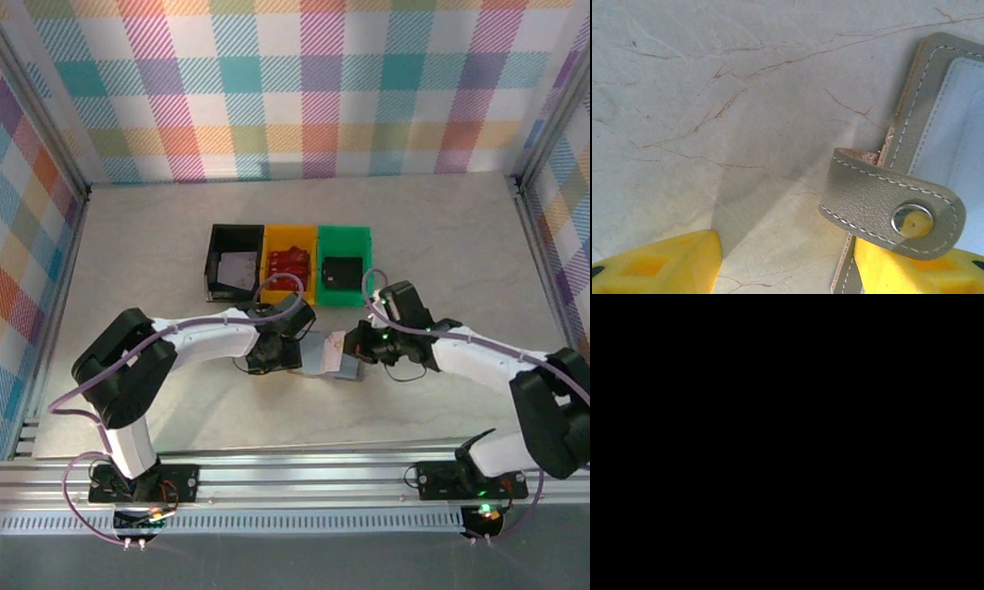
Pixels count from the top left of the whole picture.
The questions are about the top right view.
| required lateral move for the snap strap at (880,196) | right |
